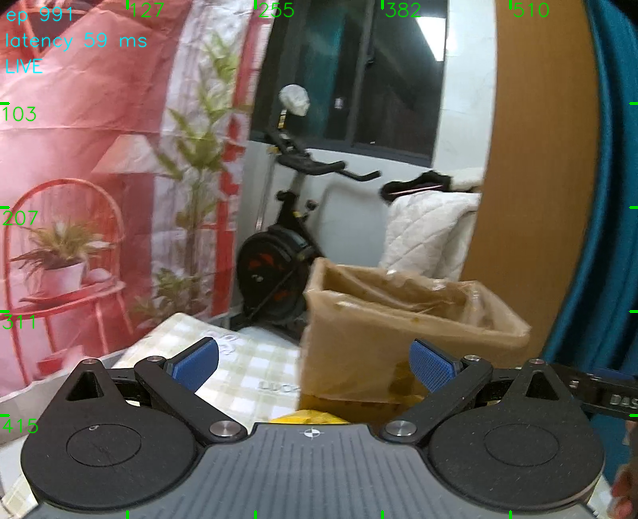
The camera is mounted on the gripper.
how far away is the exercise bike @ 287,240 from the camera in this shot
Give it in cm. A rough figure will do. 135 centimetres
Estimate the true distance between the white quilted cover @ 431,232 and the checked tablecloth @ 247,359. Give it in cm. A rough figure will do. 64 centimetres
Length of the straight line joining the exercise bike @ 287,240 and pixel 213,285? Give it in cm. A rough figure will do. 40 centimetres
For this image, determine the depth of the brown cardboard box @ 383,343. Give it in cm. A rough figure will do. 31 centimetres
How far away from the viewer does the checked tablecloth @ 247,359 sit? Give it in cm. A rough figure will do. 54 centimetres
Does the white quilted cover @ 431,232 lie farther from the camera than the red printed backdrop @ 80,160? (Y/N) Y
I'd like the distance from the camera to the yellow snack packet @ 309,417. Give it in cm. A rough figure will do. 32 centimetres
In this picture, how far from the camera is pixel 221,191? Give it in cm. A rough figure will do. 107 centimetres
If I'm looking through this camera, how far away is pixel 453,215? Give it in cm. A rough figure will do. 83 centimetres
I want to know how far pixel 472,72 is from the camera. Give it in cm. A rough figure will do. 100 centimetres
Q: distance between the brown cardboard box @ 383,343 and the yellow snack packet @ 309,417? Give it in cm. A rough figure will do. 12 centimetres
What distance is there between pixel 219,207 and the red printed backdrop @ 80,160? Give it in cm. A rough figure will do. 57 centimetres
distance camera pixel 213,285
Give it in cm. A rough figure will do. 118 centimetres
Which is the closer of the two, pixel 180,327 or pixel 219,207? Pixel 180,327
